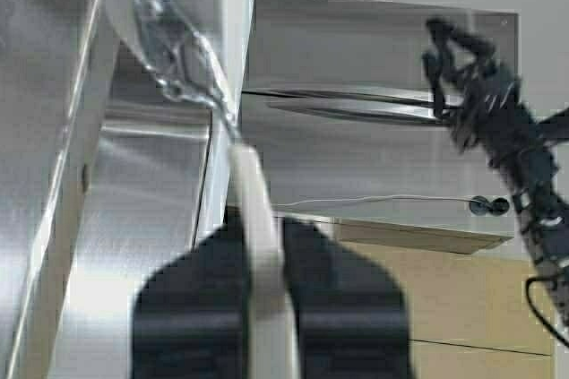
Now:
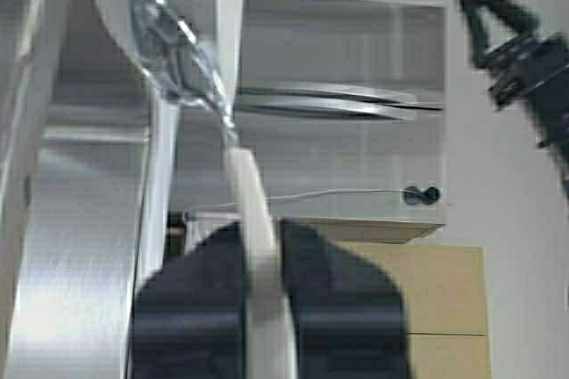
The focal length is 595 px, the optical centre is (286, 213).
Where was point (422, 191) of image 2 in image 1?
[490, 201]
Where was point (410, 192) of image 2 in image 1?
[477, 201]
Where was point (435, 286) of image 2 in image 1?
[500, 300]
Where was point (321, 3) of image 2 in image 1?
[400, 7]
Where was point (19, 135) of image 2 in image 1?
[75, 126]
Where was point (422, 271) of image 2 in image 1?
[487, 285]
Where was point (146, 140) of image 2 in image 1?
[206, 137]
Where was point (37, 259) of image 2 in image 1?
[101, 244]
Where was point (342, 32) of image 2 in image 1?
[419, 38]
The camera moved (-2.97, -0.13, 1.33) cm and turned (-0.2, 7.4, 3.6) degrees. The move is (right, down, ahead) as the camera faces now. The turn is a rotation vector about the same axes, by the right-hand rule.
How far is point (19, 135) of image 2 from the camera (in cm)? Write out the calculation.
Same point in image 1: (75, 126)
Lens distortion: small
Corrected for the turn = (75, 126) rotated by (0.2, -7.4, -3.6) degrees = (-22, 136)
Parallax in x = -22 - 19 = -41 px
Pixels from centre = -22 - 286 = -308 px
Depth = (focal length * move right - pixels from centre * move ahead) / parallax = (595 * (-2.97) - (-308) * 1.33) / (-41) = (-1767.15 - (-409.64)) / (-41) = -1357.51 / (-41) = 33.1 cm
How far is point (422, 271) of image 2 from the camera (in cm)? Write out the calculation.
Same point in image 1: (487, 285)
Lens distortion: small
Corrected for the turn = (487, 285) rotated by (0.2, -7.4, -3.6) degrees = (408, 270)
Parallax in x = 408 - 422 = -14 px
Pixels from centre = 408 - 286 = 122 px
Depth = (focal length * move right - pixels from centre * move ahead) / parallax = (595 * (-2.97) - 122 * 1.33) / (-14) = (-1767.15 - 162.26) / (-14) = -1929.41 / (-14) = 137.8 cm
